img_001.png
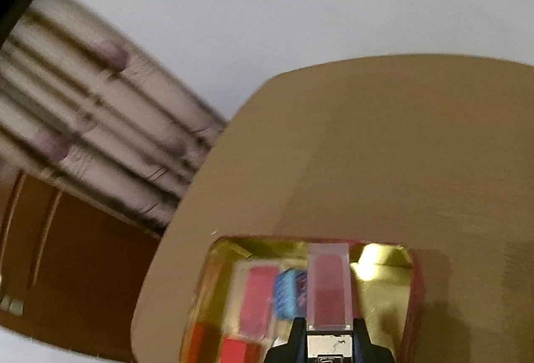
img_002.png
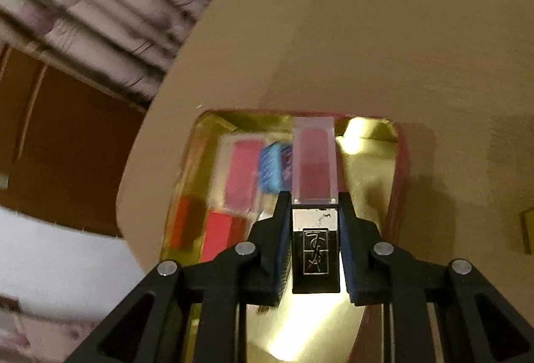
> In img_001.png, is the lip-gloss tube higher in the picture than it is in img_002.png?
No.
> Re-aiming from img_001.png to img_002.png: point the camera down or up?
Down.
